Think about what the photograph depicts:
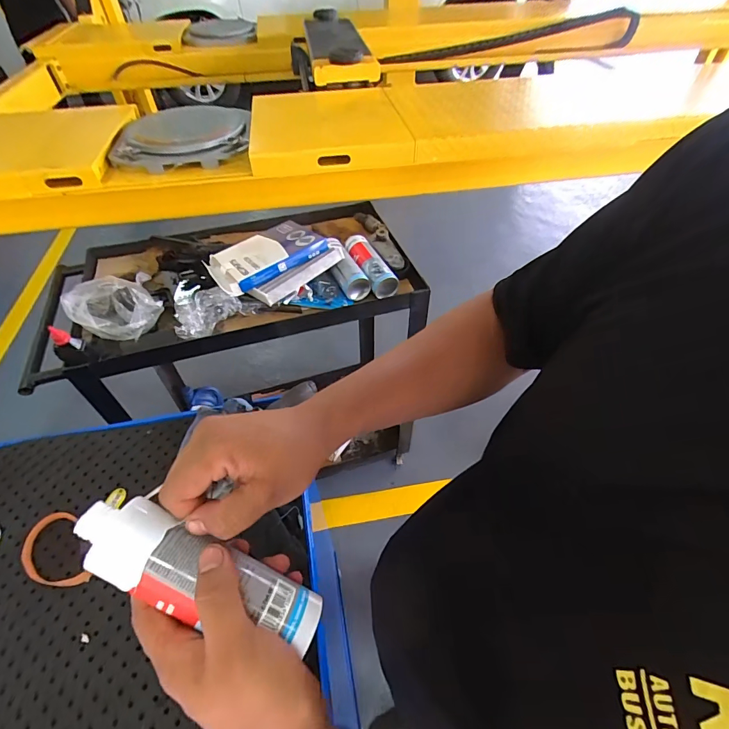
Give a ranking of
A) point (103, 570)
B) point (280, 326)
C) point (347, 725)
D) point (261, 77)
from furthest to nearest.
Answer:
point (261, 77), point (347, 725), point (280, 326), point (103, 570)

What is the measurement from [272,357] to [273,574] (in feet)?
5.48

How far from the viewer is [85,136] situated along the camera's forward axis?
4.794 feet

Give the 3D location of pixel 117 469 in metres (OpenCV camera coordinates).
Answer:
(-0.330, 0.141, 0.531)

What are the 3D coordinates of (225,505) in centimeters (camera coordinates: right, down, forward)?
(-9.0, 9.1, 25.8)

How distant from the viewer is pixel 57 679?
38.9 centimetres

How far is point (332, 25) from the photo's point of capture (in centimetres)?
170.2

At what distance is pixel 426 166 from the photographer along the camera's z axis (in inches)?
42.79

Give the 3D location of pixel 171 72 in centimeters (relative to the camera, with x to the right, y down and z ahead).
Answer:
(-88.0, -133.2, 180.9)

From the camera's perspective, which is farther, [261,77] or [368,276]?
[261,77]

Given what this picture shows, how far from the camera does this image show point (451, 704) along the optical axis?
35.1 cm

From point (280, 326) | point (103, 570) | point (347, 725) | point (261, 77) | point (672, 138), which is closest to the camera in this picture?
point (103, 570)

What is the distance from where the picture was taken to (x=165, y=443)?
0.56 meters

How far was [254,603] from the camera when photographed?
0.26 m

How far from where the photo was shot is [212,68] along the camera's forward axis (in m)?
1.86

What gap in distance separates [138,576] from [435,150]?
1.10 m

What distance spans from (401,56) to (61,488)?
8.235 feet

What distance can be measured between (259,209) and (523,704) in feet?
3.96

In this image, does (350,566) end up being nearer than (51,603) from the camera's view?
No

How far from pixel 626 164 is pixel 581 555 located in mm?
1335

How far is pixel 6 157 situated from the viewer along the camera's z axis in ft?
4.96

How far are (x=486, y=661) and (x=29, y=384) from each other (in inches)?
37.14
